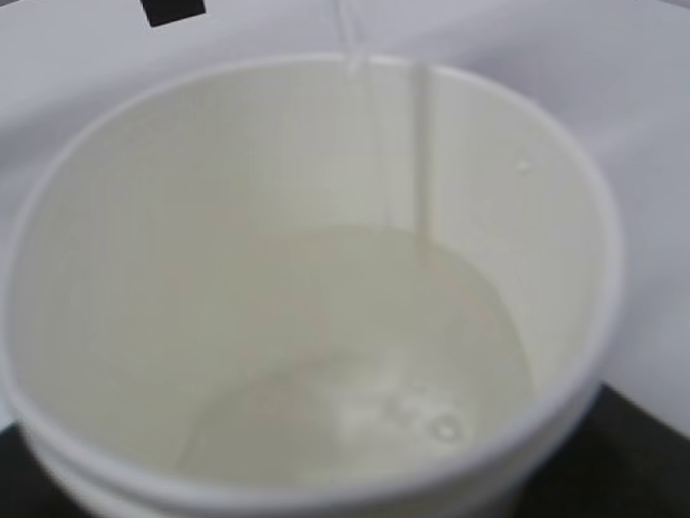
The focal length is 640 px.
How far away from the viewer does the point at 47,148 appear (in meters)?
0.376

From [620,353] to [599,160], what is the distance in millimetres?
107

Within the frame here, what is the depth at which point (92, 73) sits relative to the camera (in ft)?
1.465

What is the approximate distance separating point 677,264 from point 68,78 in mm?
402

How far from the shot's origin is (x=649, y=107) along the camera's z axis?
0.308 meters

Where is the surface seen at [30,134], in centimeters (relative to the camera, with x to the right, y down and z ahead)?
(-19.6, -7.8, 39.3)

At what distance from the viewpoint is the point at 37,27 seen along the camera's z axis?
53.7 cm

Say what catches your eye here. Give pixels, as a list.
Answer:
- stream [356,47]
- cup [304,320]

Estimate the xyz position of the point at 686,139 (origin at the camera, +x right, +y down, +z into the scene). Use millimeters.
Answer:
(152, -53, 286)

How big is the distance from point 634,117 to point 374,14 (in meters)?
0.207

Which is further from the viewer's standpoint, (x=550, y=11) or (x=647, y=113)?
(x=550, y=11)

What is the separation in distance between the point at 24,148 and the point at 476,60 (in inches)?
10.83

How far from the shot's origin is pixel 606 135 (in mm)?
297

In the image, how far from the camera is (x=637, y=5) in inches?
15.10

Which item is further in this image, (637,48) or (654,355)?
(637,48)

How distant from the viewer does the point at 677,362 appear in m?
0.206

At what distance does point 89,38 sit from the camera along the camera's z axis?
0.497 meters
